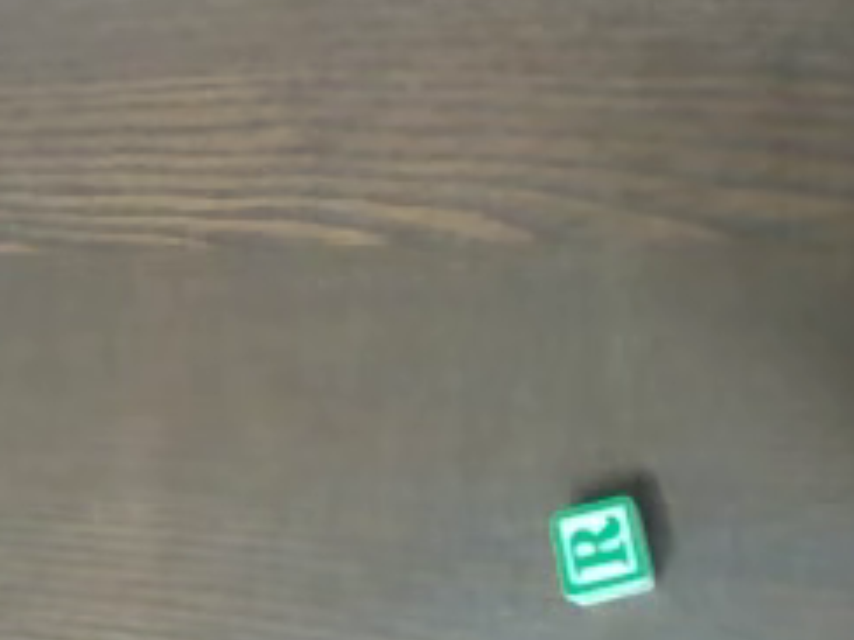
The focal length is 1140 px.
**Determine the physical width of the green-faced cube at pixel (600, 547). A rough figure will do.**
1 in

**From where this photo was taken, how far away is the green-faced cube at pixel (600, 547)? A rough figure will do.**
15 in

